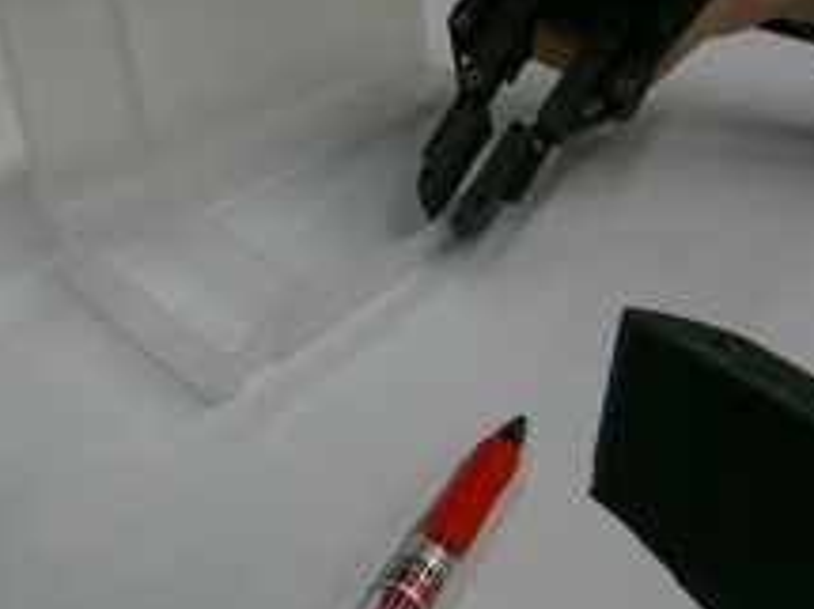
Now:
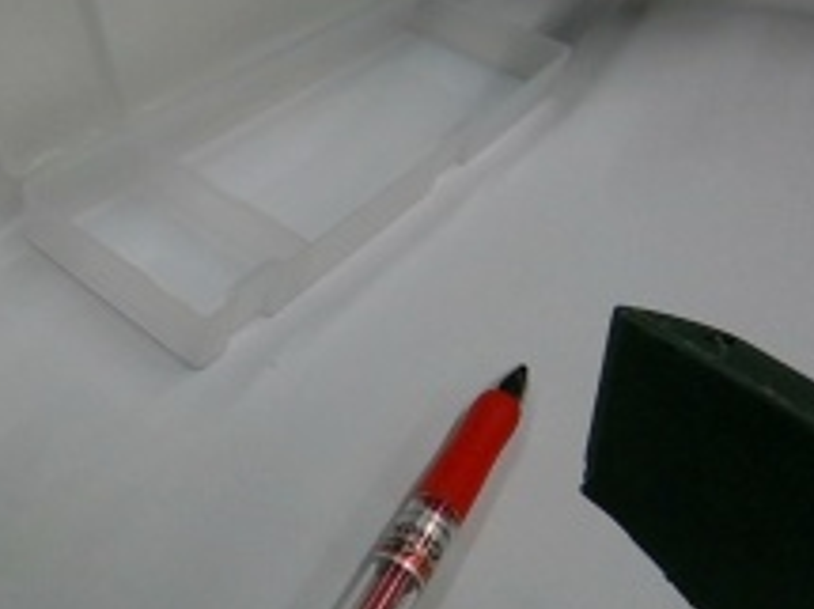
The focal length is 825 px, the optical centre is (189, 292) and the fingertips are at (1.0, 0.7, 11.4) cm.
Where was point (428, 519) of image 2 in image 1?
[432, 552]
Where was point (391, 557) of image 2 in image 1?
[396, 585]
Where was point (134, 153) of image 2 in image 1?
[163, 201]
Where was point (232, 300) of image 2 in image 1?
[251, 341]
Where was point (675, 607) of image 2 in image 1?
out of view
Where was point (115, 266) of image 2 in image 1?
[142, 305]
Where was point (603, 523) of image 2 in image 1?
[608, 537]
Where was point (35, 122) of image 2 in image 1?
[74, 168]
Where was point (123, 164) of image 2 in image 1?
[152, 211]
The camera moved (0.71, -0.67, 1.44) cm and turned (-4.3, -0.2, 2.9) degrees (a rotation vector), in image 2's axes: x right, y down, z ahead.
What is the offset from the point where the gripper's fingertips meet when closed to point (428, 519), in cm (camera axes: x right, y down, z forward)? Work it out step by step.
Same point in image 1: (432, 552)
Lens distortion: small
Without the rotation = (432, 552) rotated by (4.3, 0.2, -2.9) degrees = (441, 473)
Disparity in y = 473 - 519 = -46 px
Pixels from centre = 473 - 292 = 181 px
Depth = (focal length × move down - pixels from centre × move ahead) / disparity = (825 × (-0.67) - 181 × 1.44) / (-46) = (-552.75 - 260.64) / (-46) = -813.39 / (-46) = 17.7 cm
Right of the camera = (x - centre x) × depth / focal length = (428 - 189) × 17.7 / 825 = 5.1 cm
Down from the camera = (y - centre y) × depth / focal length = (519 - 292) × 17.7 / 825 = 4.9 cm
From the fingertips = (right, down, depth) - fingertips = (5.1, 4.9, 17.7) - (1.0, 0.7, 11.4) = (4.1, 4.2, 6.3) cm
Would the fingertips close on that exact spot? no
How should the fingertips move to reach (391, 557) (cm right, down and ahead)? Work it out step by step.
Same point in image 1: (396, 585)
Lens distortion: small
Without the rotation = (396, 585) rotated by (4.3, 0.2, -2.9) degrees = (407, 507)
Disparity in y = 507 - 557 = -50 px
Pixels from centre = 507 - 292 = 215 px
Depth = (focal length × move down - pixels from centre × move ahead) / disparity = (825 × (-0.67) - 215 × 1.44) / (-50) = (-552.75 - 309.6) / (-50) = -862.35 / (-50) = 17.2 cm
Right of the camera = (x - centre x) × depth / focal length = (391 - 189) × 17.2 / 825 = 4.2 cm
Down from the camera = (y - centre y) × depth / focal length = (557 - 292) × 17.2 / 825 = 5.5 cm
From the fingertips = (right, down, depth) - fingertips = (4.2, 5.5, 17.2) - (1.0, 0.7, 11.4) = (3.2, 4.8, 5.8) cm
Would the fingertips close on that exact spot? no
